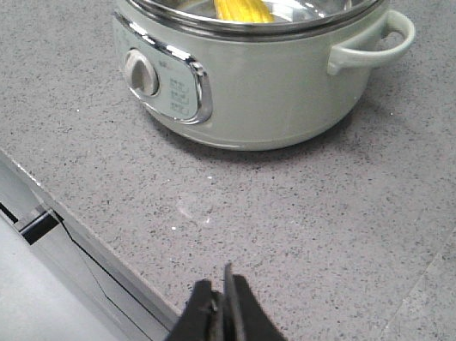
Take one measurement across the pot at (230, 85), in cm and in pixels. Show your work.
Real size ~ 20.8 cm
Edge pixels: (124, 74), (368, 74)
Apparent size = 368 - 124 = 244 px
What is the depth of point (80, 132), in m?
0.43
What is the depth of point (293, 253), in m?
0.35
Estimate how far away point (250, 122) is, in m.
0.35
